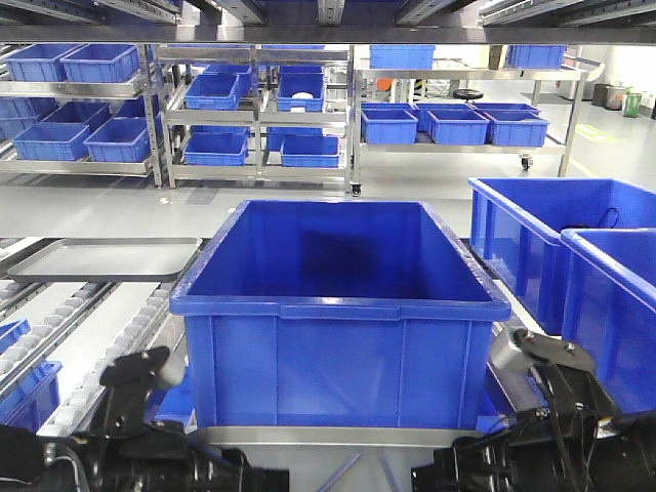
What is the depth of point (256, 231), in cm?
96.8
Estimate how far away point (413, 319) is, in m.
0.526
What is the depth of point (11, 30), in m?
0.990
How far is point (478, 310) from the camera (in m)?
0.511
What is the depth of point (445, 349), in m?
0.540
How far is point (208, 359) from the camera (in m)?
0.547
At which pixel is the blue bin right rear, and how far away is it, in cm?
(517, 232), 94.0 cm
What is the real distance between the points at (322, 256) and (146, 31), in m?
0.575
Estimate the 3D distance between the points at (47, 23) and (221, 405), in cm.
88.3
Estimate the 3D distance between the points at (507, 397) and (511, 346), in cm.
31.8
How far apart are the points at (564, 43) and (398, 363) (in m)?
0.810
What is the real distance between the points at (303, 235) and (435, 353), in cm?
47.5
